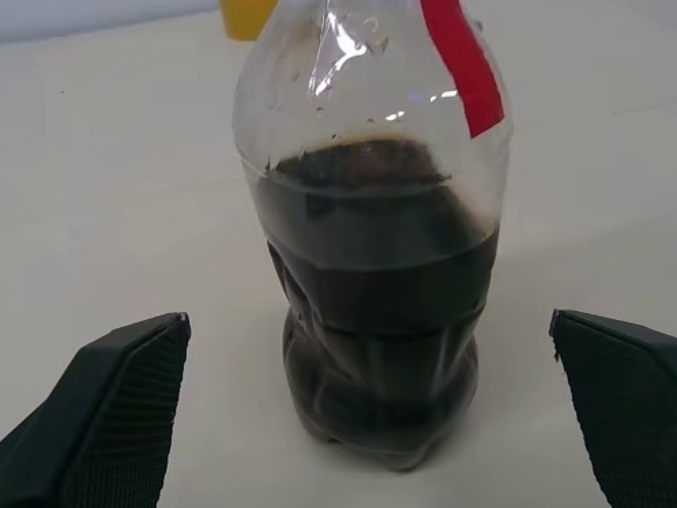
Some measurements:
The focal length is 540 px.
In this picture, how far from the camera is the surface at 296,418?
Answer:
16.5 cm
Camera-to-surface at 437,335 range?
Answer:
12.3 cm
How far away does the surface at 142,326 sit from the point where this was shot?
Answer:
8.9 cm
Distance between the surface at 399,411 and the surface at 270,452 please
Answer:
4.4 cm
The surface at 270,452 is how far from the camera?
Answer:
15.6 cm
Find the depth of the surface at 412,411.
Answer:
13.8 cm
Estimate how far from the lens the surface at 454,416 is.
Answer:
14.5 cm
